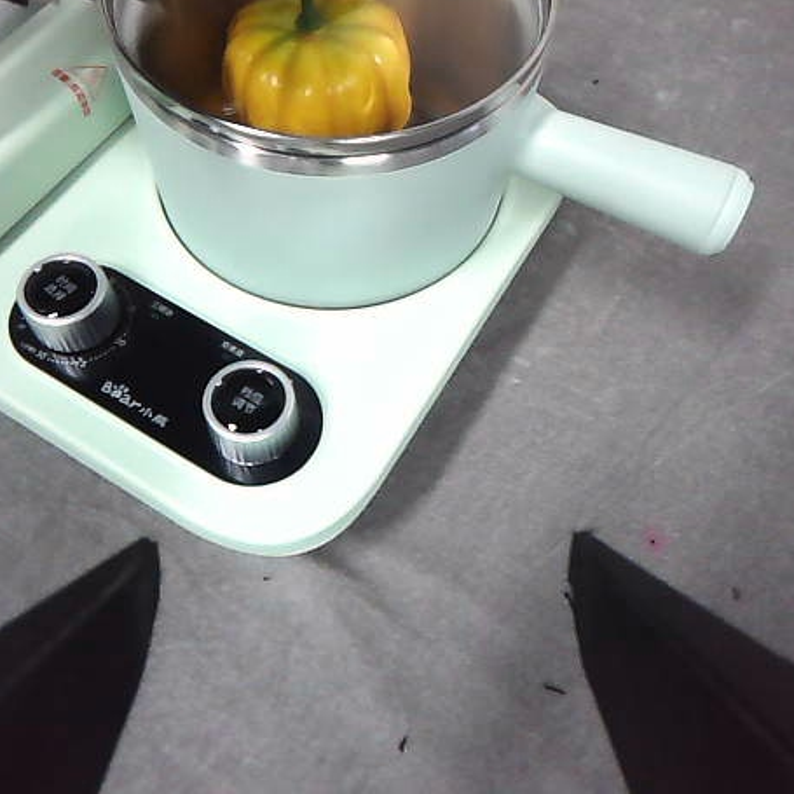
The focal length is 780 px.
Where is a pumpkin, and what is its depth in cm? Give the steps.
Position in the image: (314, 58)
Endpoints: (223, 55), (411, 66)
Size in pixels = sqrt((411 - 223)^2 + (66 - 55)^2) = 188 px
True size ≈ 7.8 cm
Distance = focal length * true size / size in pixels = 780 * 7.8 / 188 = 32.4 cm
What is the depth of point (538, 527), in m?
0.34
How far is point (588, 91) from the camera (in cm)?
46.0
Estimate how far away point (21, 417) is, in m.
0.30
